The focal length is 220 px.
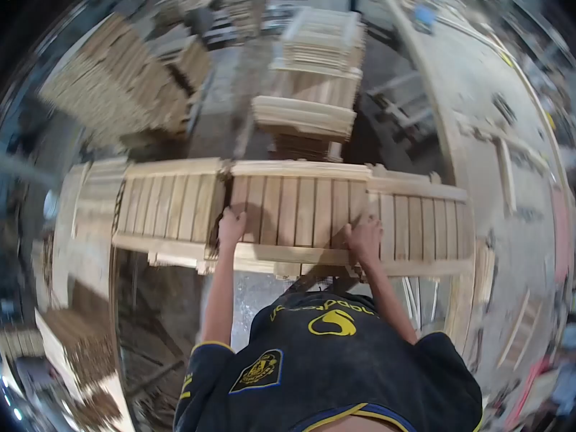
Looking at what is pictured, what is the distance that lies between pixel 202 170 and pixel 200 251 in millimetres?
247

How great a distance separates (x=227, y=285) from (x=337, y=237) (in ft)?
1.06

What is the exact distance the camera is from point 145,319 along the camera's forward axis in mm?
1305

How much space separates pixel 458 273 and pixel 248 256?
0.72 meters

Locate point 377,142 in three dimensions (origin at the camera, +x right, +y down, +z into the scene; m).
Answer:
(0.708, -0.587, 1.592)

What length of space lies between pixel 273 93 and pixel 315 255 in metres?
0.73

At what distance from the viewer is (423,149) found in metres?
1.44

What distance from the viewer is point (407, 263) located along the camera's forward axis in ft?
1.94

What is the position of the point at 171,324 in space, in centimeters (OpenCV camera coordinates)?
(-86.0, 78.4, 131.9)

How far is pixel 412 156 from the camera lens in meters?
1.45

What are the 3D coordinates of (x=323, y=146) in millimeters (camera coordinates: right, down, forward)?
(178, -356, 1076)

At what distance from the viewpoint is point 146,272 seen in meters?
1.51

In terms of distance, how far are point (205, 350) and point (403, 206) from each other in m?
0.65

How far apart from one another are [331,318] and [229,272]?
28.5 centimetres

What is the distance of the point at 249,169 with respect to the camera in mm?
676

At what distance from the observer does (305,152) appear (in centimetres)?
112.3

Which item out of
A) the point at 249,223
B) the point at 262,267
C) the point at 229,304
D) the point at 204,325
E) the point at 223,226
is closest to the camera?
the point at 204,325

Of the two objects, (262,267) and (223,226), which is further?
(262,267)

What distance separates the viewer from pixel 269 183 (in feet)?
2.17

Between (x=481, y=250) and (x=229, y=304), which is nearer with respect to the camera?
(x=229, y=304)

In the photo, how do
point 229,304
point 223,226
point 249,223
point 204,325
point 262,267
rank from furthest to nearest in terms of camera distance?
point 262,267, point 249,223, point 223,226, point 229,304, point 204,325

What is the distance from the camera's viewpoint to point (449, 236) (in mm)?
591
